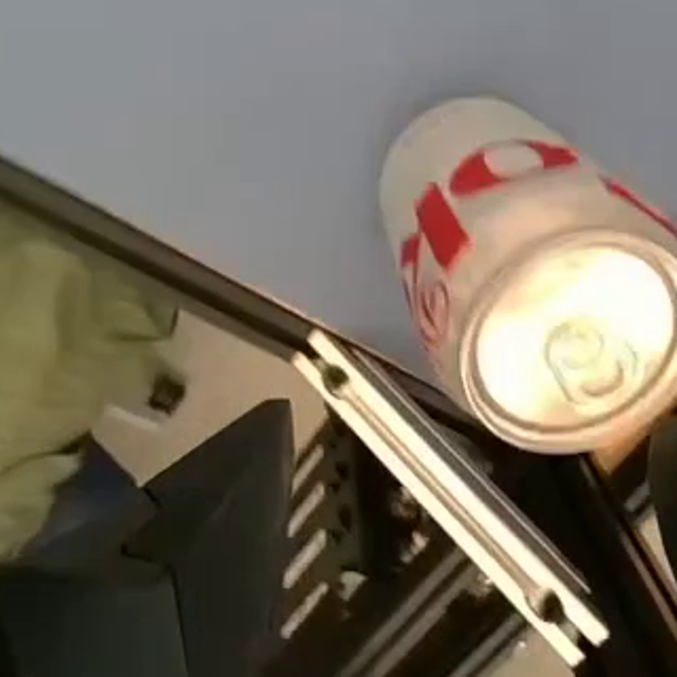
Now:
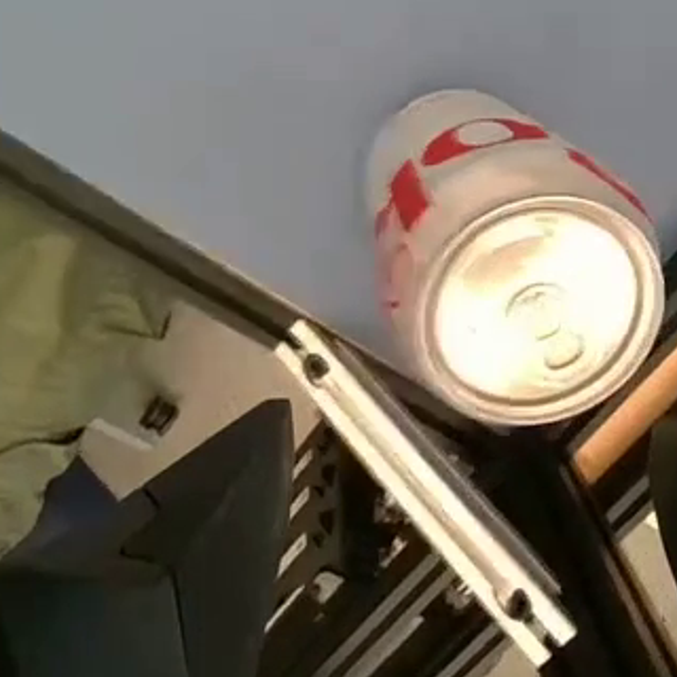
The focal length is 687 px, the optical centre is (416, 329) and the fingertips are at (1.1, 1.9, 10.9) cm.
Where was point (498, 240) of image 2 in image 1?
[537, 275]
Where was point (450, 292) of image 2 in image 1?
[489, 329]
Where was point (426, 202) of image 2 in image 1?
[462, 238]
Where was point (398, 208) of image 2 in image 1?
[429, 240]
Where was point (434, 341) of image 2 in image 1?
[474, 375]
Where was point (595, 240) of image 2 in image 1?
[634, 271]
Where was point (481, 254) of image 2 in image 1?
[520, 290]
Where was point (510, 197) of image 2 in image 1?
[550, 235]
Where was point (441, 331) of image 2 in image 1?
[481, 367]
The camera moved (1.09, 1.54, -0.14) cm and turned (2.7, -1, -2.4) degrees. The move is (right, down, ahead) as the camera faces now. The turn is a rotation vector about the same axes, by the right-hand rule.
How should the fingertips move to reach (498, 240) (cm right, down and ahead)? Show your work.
Match in image 1: (537, 275)
Lens distortion: small
Without the rotation = (537, 275) rotated by (-2.7, 1, 2.4) degrees = (551, 313)
Disparity in y = 313 − 240 = 73 px
Pixels from centre = 313 − 329 = -16 px
Depth = (focal length × move down − pixels from centre × move ahead) ÷ disparity = (687 × 1.54 − (-16) × (-0.14)) ÷ 73 = (1057.98 − 2.24) ÷ 73 = 1055.74 ÷ 73 = 14.5 cm
Right of the camera = (x − centre x) × depth ÷ focal length = (498 − 416) × 14.5 ÷ 687 = 1.7 cm
Down from the camera = (y − centre y) × depth ÷ focal length = (240 − 329) × 14.5 ÷ 687 = -1.9 cm
From the fingertips = (right, down, depth) − fingertips = (1.7, -1.9, 14.5) − (1.1, 1.9, 10.9) = (0.6, -3.8, 3.6) cm
Between the fingers? no
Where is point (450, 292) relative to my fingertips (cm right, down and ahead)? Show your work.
Match in image 1: (489, 329)
Lens distortion: small
Without the rotation = (489, 329) rotated by (-2.7, 1, 2.4) degrees = (501, 365)
Disparity in y = 365 − 292 = 73 px
Pixels from centre = 365 − 329 = 36 px
Depth = (focal length × move down − pixels from centre × move ahead) ÷ disparity = (687 × 1.54 − 36 × (-0.14)) ÷ 73 = (1057.98 − (-5.04)) ÷ 73 = 1063.02 ÷ 73 = 14.6 cm
Right of the camera = (x − centre x) × depth ÷ focal length = (450 − 416) × 14.6 ÷ 687 = 0.7 cm
Down from the camera = (y − centre y) × depth ÷ focal length = (292 − 329) × 14.6 ÷ 687 = -0.8 cm
From the fingertips = (right, down, depth) − fingertips = (0.7, -0.8, 14.6) − (1.1, 1.9, 10.9) = (-0.4, -2.7, 3.7) cm
Between the fingers? no
